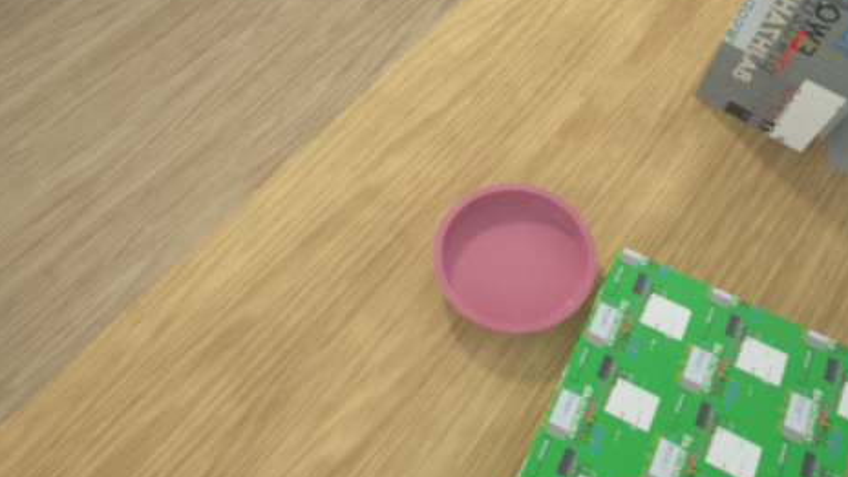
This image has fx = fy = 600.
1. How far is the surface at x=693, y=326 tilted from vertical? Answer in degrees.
roughly 90 deg
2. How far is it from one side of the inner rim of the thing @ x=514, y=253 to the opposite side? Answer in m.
roughly 0.08 m
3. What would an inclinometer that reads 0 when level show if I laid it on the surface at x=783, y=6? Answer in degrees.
roughly 90 deg
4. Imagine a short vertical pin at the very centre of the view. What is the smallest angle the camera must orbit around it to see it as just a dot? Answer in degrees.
roughly 26 deg
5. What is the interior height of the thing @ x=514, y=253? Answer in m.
roughly 0.01 m
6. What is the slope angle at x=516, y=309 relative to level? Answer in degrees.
roughly 0 deg
